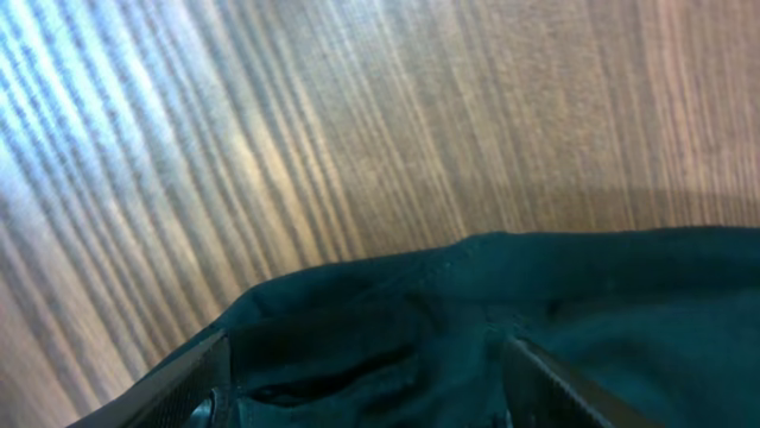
1. How far away from the fingertips is the dark cloth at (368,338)? Roughly is fine. Don't use digits.
Four centimetres
